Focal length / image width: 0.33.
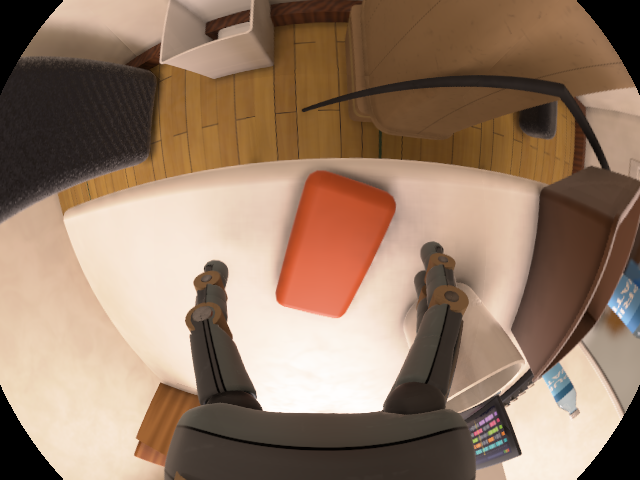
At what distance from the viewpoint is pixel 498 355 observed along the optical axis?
8.0cm

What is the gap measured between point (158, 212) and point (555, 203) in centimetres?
32.5

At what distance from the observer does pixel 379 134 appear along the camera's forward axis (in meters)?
0.749

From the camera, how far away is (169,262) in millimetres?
152

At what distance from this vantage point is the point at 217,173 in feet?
0.411

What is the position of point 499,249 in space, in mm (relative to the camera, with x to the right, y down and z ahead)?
(159, 8, 140)

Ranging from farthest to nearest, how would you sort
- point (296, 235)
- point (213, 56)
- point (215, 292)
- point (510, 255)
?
point (213, 56) > point (510, 255) > point (296, 235) > point (215, 292)

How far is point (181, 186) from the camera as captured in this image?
12.5 centimetres

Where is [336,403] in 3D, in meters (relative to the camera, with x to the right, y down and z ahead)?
(0.026, 0.259, 0.265)

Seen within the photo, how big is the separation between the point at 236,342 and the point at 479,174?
269 millimetres

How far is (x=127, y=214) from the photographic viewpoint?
0.435ft

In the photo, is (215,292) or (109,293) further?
(109,293)

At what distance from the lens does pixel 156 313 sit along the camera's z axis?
0.610 feet

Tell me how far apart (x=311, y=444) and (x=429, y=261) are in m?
0.090

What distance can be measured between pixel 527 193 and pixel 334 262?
179mm

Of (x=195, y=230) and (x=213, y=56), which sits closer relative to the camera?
(x=195, y=230)

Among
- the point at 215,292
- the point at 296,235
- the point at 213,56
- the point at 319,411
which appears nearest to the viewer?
the point at 215,292

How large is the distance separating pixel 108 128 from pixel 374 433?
1.005 meters

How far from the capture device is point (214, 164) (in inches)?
31.95

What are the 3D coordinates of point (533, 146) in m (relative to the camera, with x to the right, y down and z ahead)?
(1.219, -0.534, 0.675)

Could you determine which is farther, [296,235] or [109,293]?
[109,293]

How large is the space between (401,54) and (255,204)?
0.393 metres

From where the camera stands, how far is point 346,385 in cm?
23.2
